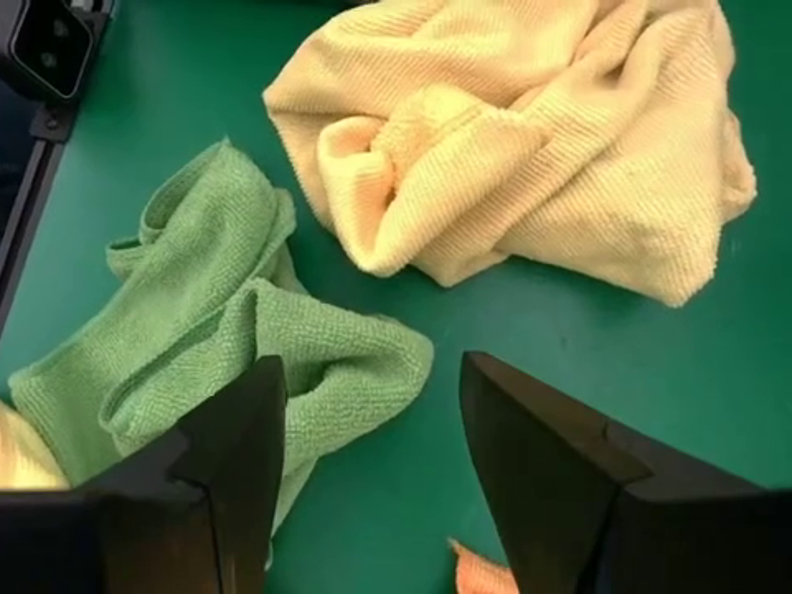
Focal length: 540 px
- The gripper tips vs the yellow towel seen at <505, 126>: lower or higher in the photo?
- The gripper tips are lower in the photo.
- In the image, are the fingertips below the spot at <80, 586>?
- No.
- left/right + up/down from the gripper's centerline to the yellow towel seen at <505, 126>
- Needs 2.0 inches right and 1.8 inches up to point at the yellow towel seen at <505, 126>.
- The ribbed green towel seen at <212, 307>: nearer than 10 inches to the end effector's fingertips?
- yes
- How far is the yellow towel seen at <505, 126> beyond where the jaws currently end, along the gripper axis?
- 3.5 inches forward.
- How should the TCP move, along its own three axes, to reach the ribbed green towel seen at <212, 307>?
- The fingertips will meet the ribbed green towel seen at <212, 307> after a gripper-frame move of 2.0 inches left, 0.9 inches down and 3.8 inches forward.
